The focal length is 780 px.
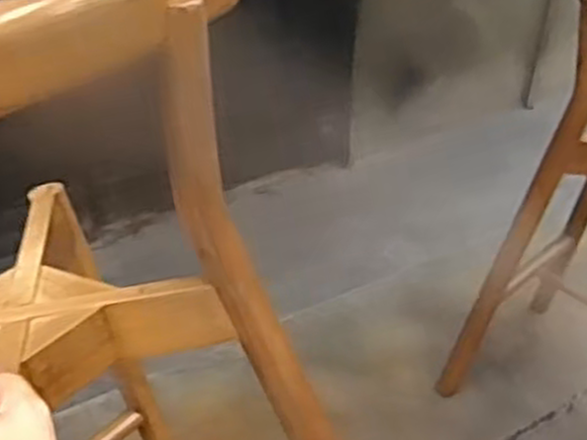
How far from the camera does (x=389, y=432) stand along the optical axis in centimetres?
138.4

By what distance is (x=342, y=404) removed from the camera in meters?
1.405

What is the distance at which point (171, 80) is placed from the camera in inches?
23.33

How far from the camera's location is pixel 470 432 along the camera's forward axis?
1422 millimetres

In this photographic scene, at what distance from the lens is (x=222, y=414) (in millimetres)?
1481

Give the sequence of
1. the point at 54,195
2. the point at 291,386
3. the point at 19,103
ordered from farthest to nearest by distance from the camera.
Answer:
the point at 54,195 > the point at 291,386 > the point at 19,103

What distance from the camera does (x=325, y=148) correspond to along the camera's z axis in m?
2.904

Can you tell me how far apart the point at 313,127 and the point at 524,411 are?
1.587 meters

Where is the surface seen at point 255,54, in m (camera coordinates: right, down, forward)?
(-0.119, -0.548, 2.606)

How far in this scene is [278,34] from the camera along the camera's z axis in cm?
259.9

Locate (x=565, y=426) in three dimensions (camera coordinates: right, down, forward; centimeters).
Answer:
(51.9, 39.4, 143.5)

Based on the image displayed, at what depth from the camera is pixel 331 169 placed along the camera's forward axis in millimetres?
2948

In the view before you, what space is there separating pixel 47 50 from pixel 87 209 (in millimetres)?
2180

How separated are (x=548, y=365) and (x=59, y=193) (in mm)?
1032

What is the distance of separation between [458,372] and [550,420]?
19.7cm

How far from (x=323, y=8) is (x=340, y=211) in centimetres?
76.2

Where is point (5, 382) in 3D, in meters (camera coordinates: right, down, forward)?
(-0.187, 0.106, 0.527)

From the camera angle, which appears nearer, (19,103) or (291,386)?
(19,103)

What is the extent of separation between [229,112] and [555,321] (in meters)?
1.443

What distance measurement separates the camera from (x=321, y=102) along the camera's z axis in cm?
281.4

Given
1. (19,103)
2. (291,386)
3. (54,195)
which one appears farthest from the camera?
(54,195)

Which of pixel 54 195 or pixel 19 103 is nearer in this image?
pixel 19 103
